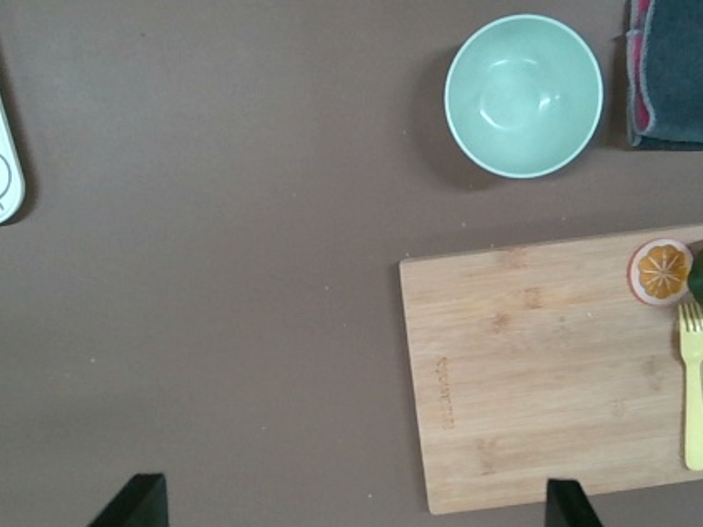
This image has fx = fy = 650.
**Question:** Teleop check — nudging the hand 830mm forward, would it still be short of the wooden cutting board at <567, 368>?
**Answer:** nope

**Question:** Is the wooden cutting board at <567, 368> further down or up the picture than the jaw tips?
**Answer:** up

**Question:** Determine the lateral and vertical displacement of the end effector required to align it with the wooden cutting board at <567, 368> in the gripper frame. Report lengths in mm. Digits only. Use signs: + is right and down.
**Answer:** [158, 81]

